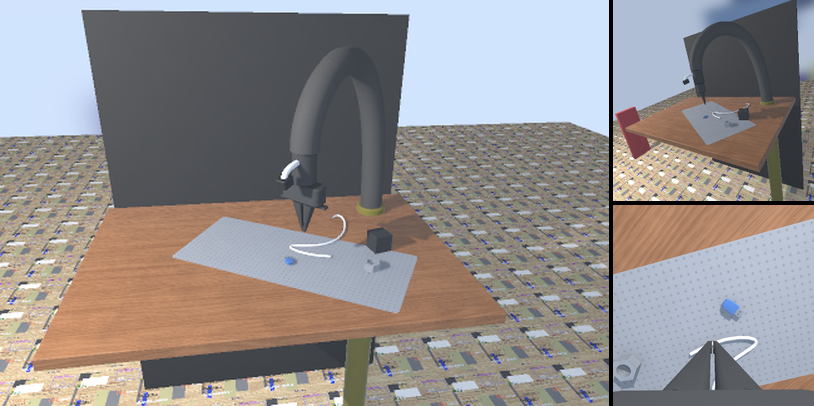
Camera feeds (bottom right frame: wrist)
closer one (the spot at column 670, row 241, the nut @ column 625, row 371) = the spot at column 670, row 241
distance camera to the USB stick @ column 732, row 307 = 236 mm
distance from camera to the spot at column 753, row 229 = 219 mm
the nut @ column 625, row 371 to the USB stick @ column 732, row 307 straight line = 223 mm
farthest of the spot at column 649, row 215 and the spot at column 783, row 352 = the spot at column 783, row 352
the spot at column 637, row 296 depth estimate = 240 mm
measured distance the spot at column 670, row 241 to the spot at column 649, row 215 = 46 mm
